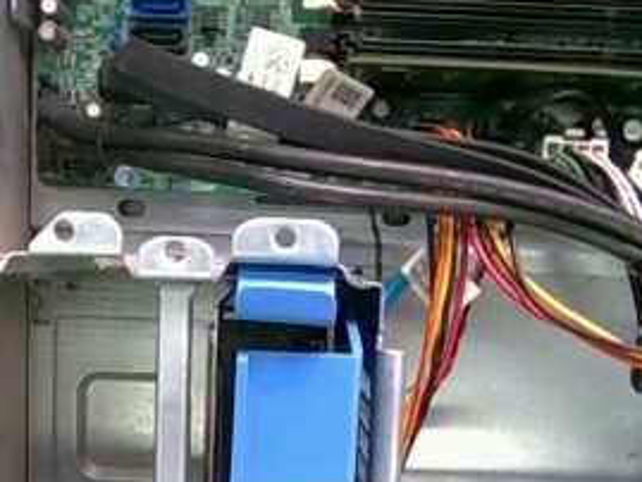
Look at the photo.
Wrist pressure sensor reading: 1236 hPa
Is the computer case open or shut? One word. Open
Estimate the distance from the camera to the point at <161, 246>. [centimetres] As far as I can tell, the point at <161, 246> is 15.5 cm from the camera.
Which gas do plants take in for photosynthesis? Carbon dioxide
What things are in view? A green circuit board, thick black cables, colourful wires, a blue plastic part and metal brackets are in view.
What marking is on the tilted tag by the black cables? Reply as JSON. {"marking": "square barcode"}
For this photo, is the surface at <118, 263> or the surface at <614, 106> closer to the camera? In the depth comparison of the surface at <118, 263> and the surface at <614, 106>, the closer one is the surface at <118, 263>.
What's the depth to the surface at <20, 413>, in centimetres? The image puts the surface at <20, 413> at a depth of 29.5 cm.
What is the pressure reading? 1236 hPa
